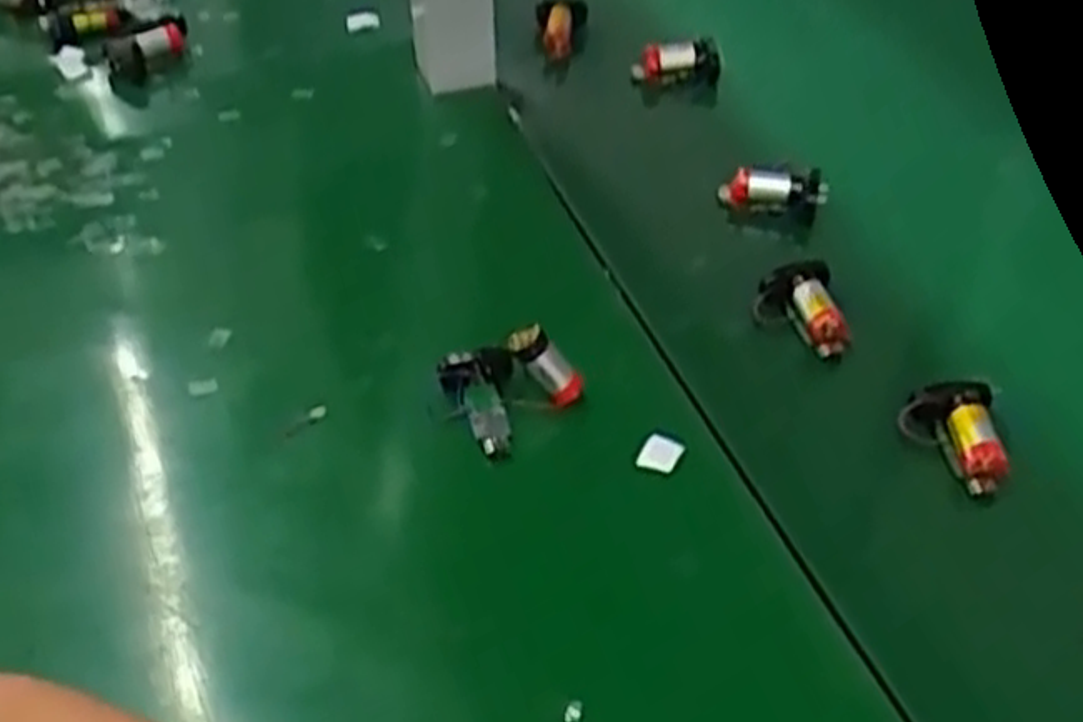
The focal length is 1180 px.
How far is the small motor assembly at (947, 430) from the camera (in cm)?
49.2
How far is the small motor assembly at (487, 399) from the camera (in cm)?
50.7
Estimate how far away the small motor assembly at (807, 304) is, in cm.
55.5
